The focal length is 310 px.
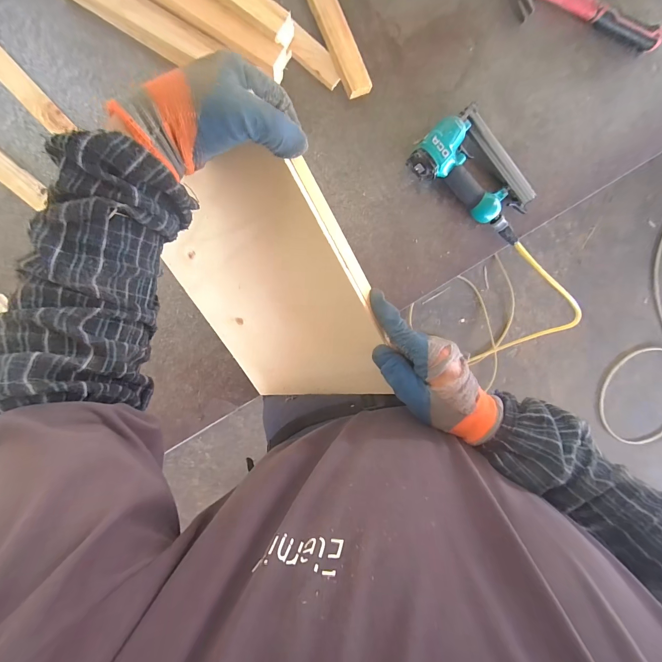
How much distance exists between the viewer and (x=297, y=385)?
19.33 inches

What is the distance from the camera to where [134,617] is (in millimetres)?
156

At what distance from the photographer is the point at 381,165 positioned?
0.572m

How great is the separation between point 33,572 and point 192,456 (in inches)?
53.42

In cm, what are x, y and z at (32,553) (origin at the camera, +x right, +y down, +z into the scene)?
(-15.4, 11.4, 15.7)

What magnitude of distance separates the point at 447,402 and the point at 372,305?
0.394 ft

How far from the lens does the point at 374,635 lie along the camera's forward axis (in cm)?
15.9

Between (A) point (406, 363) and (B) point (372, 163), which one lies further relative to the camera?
(B) point (372, 163)

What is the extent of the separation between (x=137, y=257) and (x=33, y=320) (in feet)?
0.267

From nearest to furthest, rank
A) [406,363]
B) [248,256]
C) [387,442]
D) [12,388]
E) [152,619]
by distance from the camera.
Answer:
[152,619]
[12,388]
[387,442]
[406,363]
[248,256]

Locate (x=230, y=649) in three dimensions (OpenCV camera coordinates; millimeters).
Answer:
(-50, 159, 154)

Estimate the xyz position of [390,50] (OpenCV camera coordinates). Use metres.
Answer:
(0.108, -0.510, 0.556)

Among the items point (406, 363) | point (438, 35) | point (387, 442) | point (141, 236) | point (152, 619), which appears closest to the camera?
point (152, 619)

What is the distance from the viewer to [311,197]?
0.943 ft

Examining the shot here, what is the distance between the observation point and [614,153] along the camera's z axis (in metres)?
0.653

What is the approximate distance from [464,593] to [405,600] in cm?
3.7

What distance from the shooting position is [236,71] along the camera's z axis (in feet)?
0.795

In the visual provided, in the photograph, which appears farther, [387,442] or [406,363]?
[406,363]

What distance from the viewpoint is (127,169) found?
0.215m

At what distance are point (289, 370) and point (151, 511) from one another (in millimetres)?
275

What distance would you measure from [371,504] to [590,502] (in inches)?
8.91

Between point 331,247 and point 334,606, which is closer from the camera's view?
point 334,606

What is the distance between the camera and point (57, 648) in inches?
5.26
